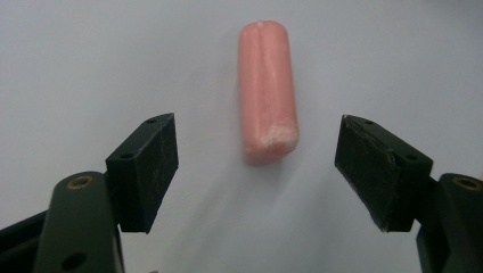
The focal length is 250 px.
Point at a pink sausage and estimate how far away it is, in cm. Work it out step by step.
Position in the image: (269, 115)
Edge pixels: (240, 94), (293, 90)
Span in pixels = sqrt((293 - 240)^2 + (94 - 90)^2) = 53 px
True span: about 2.9 cm
Distance from the camera = focal length * true span / span in pixels = 250 * 2.9 / 53 = 13.7 cm
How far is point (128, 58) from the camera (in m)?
0.19
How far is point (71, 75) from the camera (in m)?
0.19
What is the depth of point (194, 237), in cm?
16.2
